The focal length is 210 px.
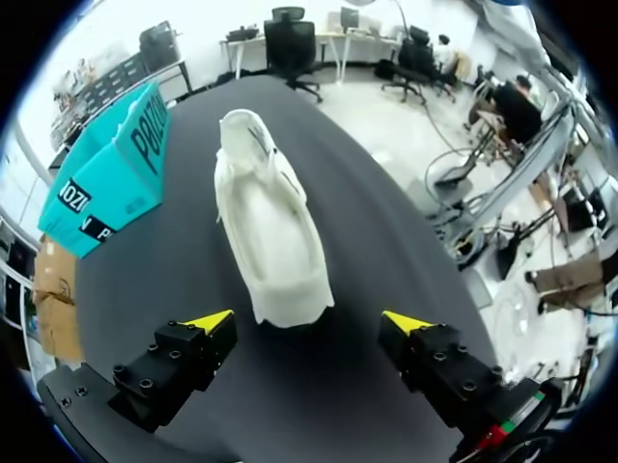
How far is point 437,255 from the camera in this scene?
0.867ft

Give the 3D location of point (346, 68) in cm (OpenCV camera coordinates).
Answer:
(61.5, -284.7, 252.2)

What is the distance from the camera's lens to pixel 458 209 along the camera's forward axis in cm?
83.5

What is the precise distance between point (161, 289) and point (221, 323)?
222 millimetres

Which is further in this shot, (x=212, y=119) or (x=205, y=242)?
(x=212, y=119)

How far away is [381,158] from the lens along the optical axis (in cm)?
145.3

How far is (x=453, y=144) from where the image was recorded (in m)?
1.709

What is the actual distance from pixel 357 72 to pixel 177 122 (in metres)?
3.304

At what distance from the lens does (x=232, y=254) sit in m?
0.257

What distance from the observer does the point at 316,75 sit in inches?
87.74

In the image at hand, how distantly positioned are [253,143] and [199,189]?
194mm

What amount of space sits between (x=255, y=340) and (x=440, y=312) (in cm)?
24.6

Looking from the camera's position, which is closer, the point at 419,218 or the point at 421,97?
the point at 419,218

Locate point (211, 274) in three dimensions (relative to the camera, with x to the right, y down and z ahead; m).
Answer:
(-0.128, 0.049, 0.244)

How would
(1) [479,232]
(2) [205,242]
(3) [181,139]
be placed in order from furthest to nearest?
(1) [479,232]
(3) [181,139]
(2) [205,242]

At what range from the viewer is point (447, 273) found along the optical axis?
0.824 ft

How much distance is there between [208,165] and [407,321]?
38.5 cm

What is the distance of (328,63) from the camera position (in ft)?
8.020

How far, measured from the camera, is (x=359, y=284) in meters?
0.244

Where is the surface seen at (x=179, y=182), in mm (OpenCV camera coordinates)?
(-243, -101, 314)

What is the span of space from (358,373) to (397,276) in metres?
0.134

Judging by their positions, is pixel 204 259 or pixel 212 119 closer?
pixel 204 259

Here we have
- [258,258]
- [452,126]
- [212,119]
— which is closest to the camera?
[258,258]
